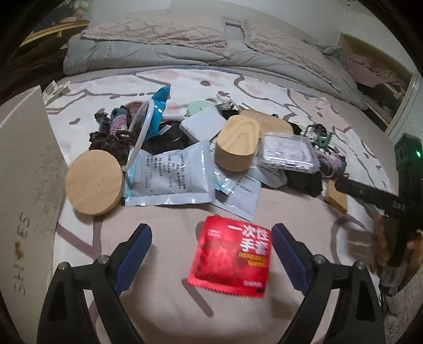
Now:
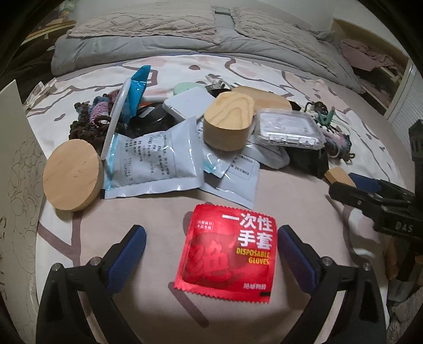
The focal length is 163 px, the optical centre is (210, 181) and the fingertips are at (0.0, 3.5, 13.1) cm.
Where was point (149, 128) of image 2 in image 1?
[167, 146]
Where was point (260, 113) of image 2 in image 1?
[264, 136]
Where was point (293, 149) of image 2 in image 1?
[291, 172]
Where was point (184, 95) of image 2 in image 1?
[198, 116]
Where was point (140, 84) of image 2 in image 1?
[160, 104]
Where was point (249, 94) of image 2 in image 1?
[256, 118]
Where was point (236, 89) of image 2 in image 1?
[244, 113]
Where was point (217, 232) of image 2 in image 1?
[223, 239]
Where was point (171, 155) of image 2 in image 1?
[188, 173]
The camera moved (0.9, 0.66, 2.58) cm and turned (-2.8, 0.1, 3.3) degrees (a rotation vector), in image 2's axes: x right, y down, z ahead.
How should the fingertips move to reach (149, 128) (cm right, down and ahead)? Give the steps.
Match in image 1: (167, 146)
Lens distortion: too large to triangulate
Depth by eye ≈ 14.5 cm
Right of the camera ≈ -5.9 cm
Down from the camera ≈ -5.2 cm
From the fingertips = (right, down, depth) − fingertips = (-5.9, -5.2, 14.5) − (0.0, 3.5, 13.1) = (-5.9, -8.7, 1.4) cm
Between the fingers? no
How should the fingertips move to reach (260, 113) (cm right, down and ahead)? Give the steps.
Match in image 1: (264, 136)
Lens distortion: too large to triangulate
Depth by eye ≈ 16.9 cm
Right of the camera ≈ 5.8 cm
Down from the camera ≈ -7.9 cm
From the fingertips = (right, down, depth) − fingertips = (5.8, -7.9, 16.9) − (0.0, 3.5, 13.1) = (5.8, -11.4, 3.8) cm
Between the fingers? no
